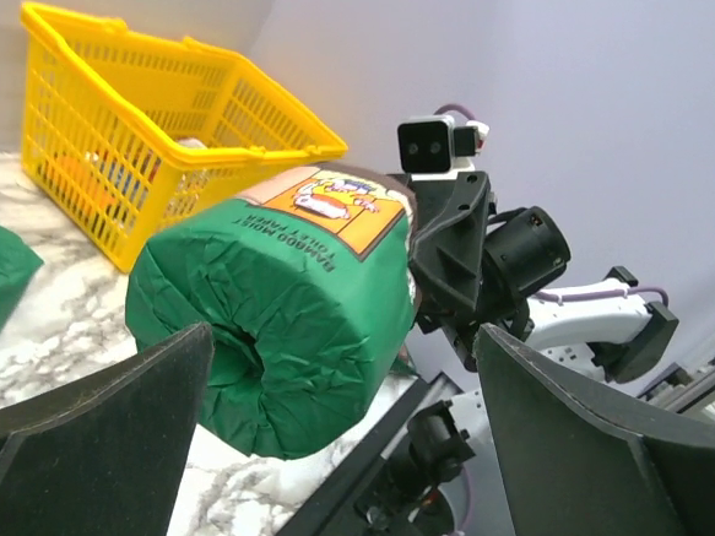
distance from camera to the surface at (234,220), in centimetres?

18.2 centimetres

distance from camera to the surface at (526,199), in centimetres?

83.4 centimetres

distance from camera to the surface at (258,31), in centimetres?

98.5 centimetres

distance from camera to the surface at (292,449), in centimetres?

20.6 centimetres

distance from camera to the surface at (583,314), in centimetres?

49.1 centimetres

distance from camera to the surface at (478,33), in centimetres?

80.4 centimetres

